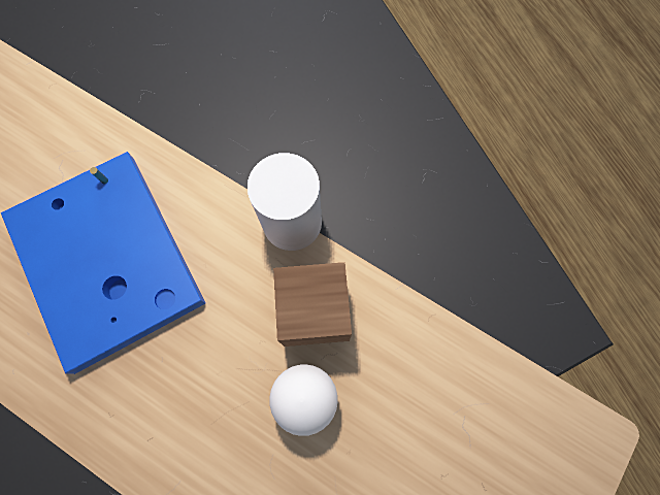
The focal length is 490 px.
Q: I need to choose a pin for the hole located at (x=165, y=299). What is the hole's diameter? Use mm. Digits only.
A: 14
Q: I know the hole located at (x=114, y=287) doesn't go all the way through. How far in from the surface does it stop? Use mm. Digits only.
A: 12
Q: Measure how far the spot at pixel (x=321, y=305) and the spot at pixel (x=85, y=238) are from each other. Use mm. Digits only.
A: 179
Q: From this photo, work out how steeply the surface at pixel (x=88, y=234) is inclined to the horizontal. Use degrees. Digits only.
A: 0
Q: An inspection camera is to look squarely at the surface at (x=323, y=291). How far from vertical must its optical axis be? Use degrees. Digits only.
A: 0
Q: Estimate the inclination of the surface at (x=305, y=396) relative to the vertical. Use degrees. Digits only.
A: 81
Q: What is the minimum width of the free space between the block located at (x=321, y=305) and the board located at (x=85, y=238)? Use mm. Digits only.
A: 53
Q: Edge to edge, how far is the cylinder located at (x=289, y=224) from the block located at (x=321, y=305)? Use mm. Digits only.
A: 23
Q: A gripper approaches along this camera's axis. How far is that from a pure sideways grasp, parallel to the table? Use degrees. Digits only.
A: 74
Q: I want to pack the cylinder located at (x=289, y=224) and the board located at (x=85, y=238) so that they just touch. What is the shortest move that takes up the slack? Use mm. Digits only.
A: 60
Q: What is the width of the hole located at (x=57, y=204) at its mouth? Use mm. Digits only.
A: 9
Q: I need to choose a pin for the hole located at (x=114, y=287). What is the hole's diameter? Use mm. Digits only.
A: 17
